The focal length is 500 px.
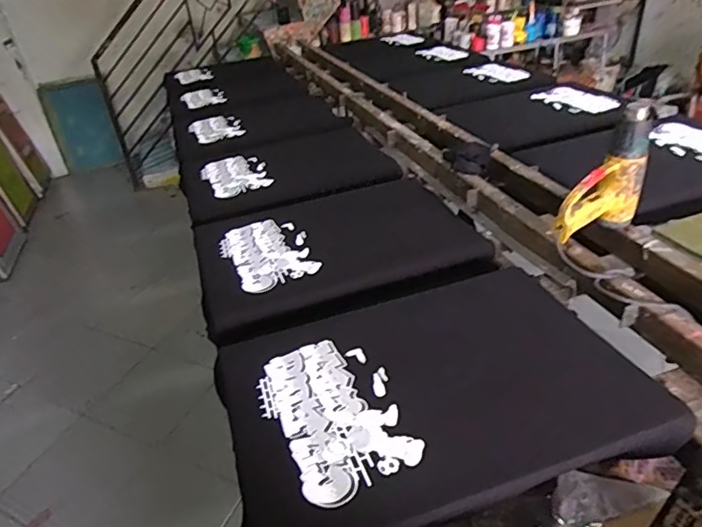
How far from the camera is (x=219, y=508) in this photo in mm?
1684

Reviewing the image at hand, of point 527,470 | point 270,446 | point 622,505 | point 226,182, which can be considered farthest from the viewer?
point 226,182

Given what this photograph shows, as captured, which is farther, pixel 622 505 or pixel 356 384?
pixel 622 505

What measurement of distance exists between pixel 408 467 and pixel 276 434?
0.201m

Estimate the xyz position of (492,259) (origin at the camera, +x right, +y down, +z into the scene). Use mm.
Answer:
(323, -10, 1167)

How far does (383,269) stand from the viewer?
42.97 inches

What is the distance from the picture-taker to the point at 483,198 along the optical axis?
1287mm

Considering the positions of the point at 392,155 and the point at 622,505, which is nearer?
the point at 622,505

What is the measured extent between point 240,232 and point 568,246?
76.8cm

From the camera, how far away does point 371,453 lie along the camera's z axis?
705 millimetres

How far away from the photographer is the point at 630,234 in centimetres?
106.2

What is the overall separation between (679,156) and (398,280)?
0.996m

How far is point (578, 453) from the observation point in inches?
26.55

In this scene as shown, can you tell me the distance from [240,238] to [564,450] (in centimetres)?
87.2

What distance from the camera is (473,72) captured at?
253.3cm

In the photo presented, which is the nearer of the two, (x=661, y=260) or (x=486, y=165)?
(x=661, y=260)

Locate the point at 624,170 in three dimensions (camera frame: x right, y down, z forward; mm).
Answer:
(535, -183, 1009)

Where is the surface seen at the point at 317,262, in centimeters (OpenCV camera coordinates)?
(-7.6, -0.3, 112.5)

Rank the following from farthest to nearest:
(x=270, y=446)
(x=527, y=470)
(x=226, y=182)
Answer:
(x=226, y=182), (x=270, y=446), (x=527, y=470)

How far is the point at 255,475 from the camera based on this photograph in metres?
0.723

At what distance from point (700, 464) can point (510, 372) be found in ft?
0.960

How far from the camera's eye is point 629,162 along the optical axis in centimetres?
100.2

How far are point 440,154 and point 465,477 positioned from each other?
3.373 feet
